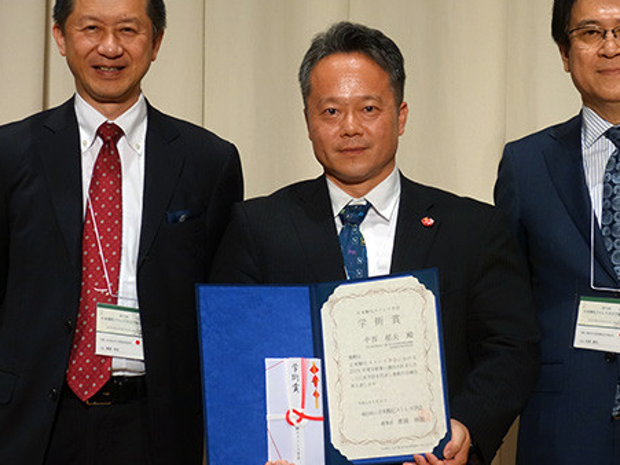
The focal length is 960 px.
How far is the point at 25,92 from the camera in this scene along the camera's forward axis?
3102 millimetres

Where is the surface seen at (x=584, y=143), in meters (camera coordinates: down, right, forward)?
(-0.20, 0.62, 2.14)

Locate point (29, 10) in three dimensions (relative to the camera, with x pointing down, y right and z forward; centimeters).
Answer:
(-71, -89, 311)

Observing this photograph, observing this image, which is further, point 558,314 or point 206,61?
point 206,61

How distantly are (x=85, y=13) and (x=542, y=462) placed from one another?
137 cm

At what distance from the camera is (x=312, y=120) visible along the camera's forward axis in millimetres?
1953

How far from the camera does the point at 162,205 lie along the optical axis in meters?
2.08

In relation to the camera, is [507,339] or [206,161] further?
[206,161]

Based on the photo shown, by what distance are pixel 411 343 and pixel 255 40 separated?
5.57ft

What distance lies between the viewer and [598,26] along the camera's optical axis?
6.81ft

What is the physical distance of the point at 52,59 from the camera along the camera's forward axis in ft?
10.4

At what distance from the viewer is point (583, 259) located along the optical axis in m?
2.02

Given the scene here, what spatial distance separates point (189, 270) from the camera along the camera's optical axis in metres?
2.10

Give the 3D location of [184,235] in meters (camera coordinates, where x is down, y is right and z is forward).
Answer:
(0.01, -0.27, 2.10)

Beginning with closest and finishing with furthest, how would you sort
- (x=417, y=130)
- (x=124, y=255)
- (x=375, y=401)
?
(x=375, y=401) → (x=124, y=255) → (x=417, y=130)

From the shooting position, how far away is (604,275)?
2.00 meters

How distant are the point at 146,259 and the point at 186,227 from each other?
12 cm

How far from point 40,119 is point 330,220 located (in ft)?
2.32

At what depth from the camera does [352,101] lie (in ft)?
6.26

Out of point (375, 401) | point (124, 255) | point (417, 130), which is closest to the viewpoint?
point (375, 401)

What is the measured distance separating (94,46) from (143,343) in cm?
64

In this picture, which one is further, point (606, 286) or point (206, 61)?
point (206, 61)

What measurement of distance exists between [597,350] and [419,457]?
1.66 feet
